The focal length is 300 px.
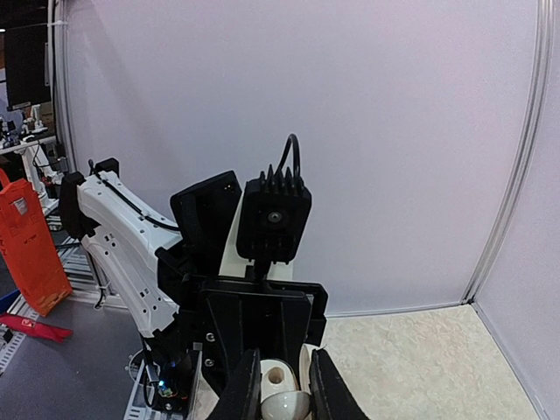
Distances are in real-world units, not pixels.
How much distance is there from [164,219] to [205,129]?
21.8cm

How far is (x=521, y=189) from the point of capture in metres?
0.565

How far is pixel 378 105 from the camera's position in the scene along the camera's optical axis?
512 millimetres

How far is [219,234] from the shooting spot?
0.254 metres

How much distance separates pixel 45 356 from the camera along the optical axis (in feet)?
1.519

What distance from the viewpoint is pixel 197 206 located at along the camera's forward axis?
25.5cm

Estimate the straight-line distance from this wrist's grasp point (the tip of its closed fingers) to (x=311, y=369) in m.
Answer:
0.012

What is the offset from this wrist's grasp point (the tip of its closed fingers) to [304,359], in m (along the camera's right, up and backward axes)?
(0.011, -0.027, -0.051)

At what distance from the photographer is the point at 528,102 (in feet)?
1.625

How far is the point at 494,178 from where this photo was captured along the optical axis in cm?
58.8

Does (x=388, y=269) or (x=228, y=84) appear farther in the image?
(x=388, y=269)

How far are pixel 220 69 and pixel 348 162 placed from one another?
0.293 meters

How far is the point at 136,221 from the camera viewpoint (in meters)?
0.334

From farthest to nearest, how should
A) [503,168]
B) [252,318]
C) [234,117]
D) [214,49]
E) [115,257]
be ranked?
1. [503,168]
2. [234,117]
3. [214,49]
4. [115,257]
5. [252,318]

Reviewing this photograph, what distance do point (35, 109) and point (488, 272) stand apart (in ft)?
14.072

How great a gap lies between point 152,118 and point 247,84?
187 millimetres

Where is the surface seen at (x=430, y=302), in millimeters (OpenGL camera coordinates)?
(429, -268, -756)

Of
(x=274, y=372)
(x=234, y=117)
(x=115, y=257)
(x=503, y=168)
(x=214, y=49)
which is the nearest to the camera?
(x=274, y=372)

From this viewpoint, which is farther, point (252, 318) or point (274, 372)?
point (252, 318)

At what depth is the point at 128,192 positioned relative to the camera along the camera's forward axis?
37.6 cm

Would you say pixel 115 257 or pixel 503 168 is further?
pixel 503 168

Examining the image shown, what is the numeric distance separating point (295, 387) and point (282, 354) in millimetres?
35

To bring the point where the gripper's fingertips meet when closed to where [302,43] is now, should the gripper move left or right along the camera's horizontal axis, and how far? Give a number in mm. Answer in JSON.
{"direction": "right", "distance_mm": 35}

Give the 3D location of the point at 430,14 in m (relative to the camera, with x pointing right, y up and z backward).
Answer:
(0.277, 0.361, -0.426)

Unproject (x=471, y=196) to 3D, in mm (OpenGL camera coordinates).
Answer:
(448, 29, -607)

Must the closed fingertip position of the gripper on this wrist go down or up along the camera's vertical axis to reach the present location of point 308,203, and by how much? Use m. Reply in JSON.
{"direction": "up", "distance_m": 0.055}

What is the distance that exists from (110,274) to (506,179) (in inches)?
33.88
